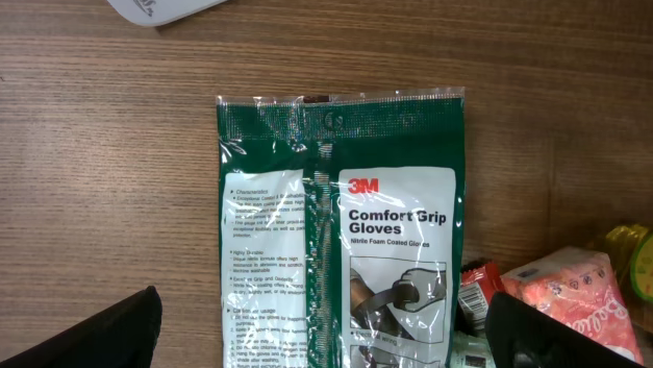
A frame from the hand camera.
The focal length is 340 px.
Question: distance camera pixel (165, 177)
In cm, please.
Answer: 20.3 cm

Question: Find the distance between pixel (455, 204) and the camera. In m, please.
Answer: 0.173 m

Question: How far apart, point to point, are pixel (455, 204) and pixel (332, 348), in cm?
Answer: 10.1 cm

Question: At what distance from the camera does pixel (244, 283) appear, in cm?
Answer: 19.1 cm

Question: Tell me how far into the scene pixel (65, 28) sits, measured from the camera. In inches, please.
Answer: 8.0 in

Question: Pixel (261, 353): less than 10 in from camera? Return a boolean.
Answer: true

